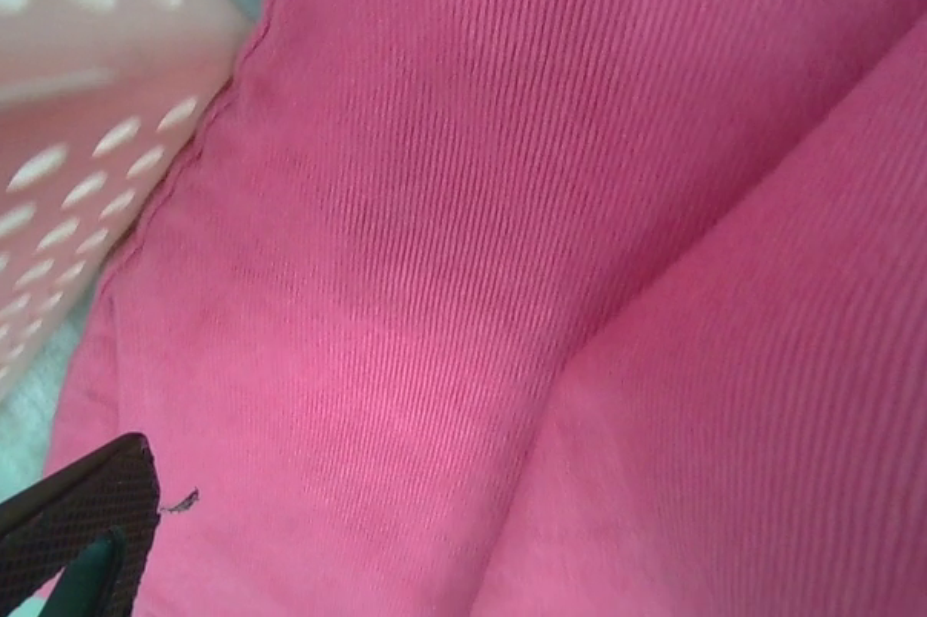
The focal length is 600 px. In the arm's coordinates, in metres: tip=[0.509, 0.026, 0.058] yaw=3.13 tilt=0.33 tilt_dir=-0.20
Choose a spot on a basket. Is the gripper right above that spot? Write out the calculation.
Basket: pixel (37, 85)
Spot straight below the gripper: (507, 328)
Gap right in the image ≈ -0.050 m
Gap up in the image ≈ 0.059 m
Image right, in the arm's axes = (cos(yaw), sin(yaw)) = (cos(3.13), sin(3.13)) = (-1.000, 0.012)
Image up, in the arm's axes = (-sin(yaw), cos(yaw)) = (-0.012, -1.000)
Move = gap right * image right + gap up * image up = -0.050 * (-1.000, 0.012) + 0.059 * (-0.012, -1.000) = (0.049, -0.060) m
Target = tip + move = (0.509, 0.026) + (0.049, -0.060) = (0.558, -0.034) m
Length of the move = sqrt(0.049^2 + (-0.060)^2) = 0.077 m
Lined up (within 0.02 m)? 0.077 >= 0.02, so no
